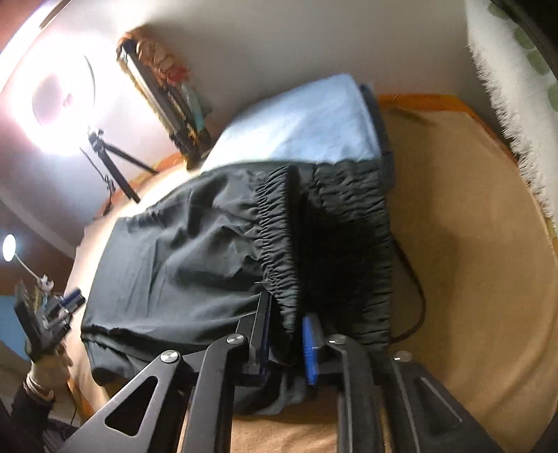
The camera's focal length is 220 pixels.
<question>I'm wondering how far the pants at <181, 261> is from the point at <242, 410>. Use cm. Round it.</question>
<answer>Close to 15 centimeters.</answer>
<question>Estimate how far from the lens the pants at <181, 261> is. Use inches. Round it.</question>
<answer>The depth is 8 inches.</answer>
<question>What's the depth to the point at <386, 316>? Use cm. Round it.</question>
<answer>11 centimeters from the camera.</answer>
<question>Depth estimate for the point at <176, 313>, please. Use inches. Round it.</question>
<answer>Close to 7 inches.</answer>
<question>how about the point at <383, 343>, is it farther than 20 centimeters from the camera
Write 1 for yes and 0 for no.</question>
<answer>0</answer>
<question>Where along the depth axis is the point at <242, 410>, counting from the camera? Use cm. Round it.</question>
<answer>Depth: 12 centimeters.</answer>
